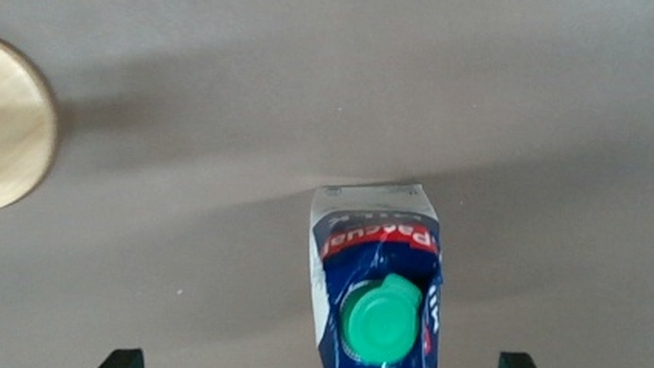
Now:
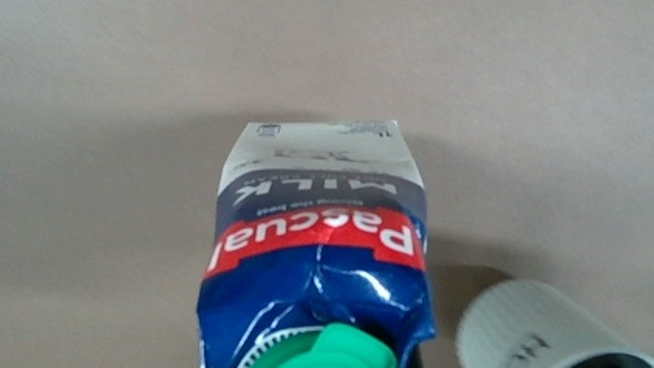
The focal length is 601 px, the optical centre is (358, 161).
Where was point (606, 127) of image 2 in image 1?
out of view
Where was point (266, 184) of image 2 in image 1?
moved
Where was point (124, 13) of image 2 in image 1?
[546, 89]
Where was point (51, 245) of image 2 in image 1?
[539, 280]
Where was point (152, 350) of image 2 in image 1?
[632, 336]
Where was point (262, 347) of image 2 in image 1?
moved
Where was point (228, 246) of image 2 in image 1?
moved
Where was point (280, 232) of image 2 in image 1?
moved
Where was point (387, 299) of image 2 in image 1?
moved
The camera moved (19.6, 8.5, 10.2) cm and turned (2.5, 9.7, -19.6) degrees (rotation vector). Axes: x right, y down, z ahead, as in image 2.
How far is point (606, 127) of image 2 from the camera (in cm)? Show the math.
Match in image 1: out of view, so can't triangulate
Depth ≈ 38.2 cm
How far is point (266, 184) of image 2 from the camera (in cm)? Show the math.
Match in image 1: it moved, so can't triangulate
Depth ≈ 15.2 cm
